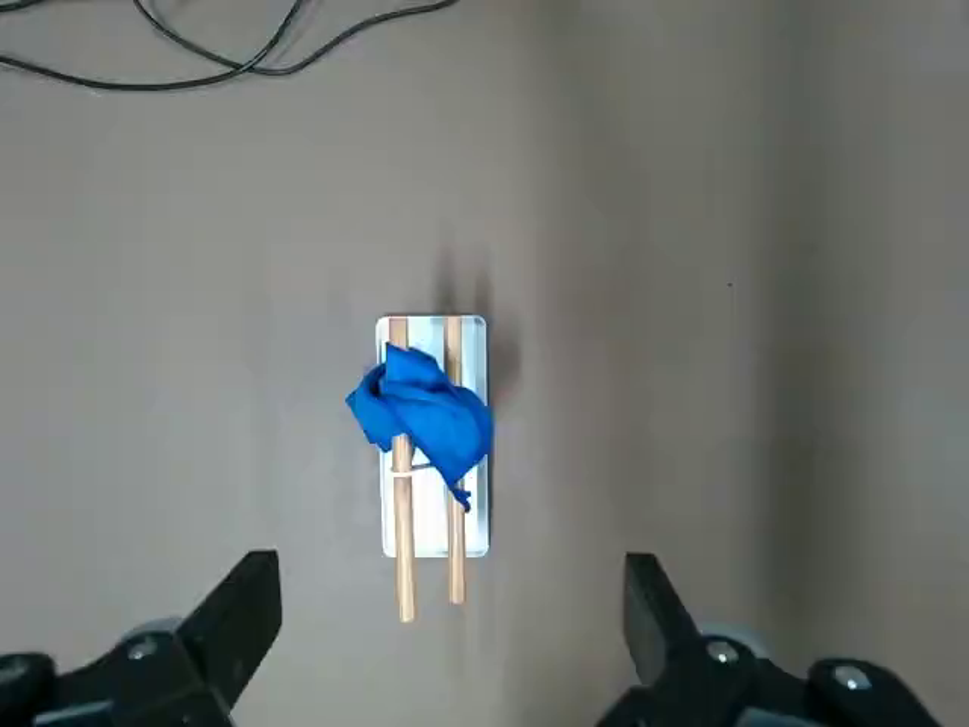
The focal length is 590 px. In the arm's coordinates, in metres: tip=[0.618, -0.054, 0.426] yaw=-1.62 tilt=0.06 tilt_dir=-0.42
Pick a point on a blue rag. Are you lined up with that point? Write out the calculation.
Blue rag: pixel (405, 397)
Spot straight below the gripper: (474, 409)
Offset right in the image: about -0.051 m
Offset up in the image: about 0.013 m
Image right, in the arm's axes = (cos(yaw), sin(yaw)) = (cos(-1.62), sin(-1.62)) = (-0.049, -0.999)
Image up, in the arm's axes = (-sin(yaw), cos(yaw)) = (0.999, -0.049)
Move = offset right * image right + offset up * image up = -0.051 * (-0.049, -0.999) + 0.013 * (0.999, -0.049) = (0.015, 0.050) m
New position = tip + move = (0.618, -0.054) + (0.015, 0.050) = (0.633, -0.004) m
Distance to move = sqrt(0.015^2 + 0.050^2) = 0.052 m
Lined up (within 0.02 m)? 0.052 >= 0.02, so no
